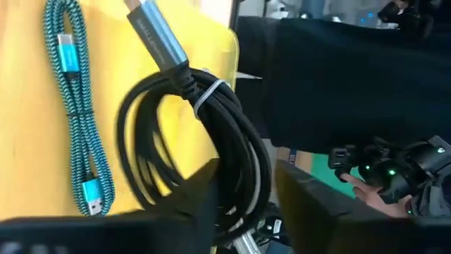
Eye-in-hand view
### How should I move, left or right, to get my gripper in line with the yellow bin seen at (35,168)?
left

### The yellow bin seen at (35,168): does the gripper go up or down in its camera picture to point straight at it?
down

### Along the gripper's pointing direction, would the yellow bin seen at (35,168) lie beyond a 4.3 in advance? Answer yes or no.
no

